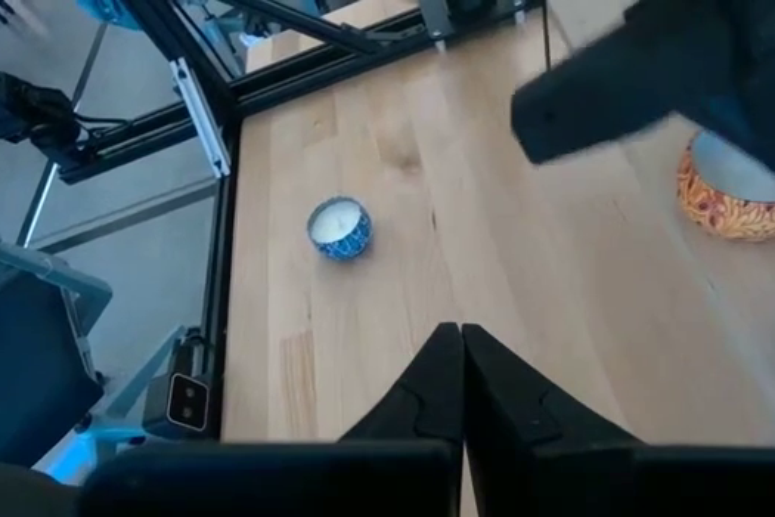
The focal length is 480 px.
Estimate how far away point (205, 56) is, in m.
0.614
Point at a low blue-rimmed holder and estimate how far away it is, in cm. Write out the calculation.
Pixel: (340, 220)
Opposite edges: (319, 250), (363, 206)
Size in pixels = sqrt((363 - 319)^2 + (250 - 206)^2) = 62 px
True size ≈ 6.0 cm
Distance from the camera = focal length * true size / size in pixels = 480 * 6.0 / 62 = 46.5 cm
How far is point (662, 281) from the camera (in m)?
0.383
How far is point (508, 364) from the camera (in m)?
0.084
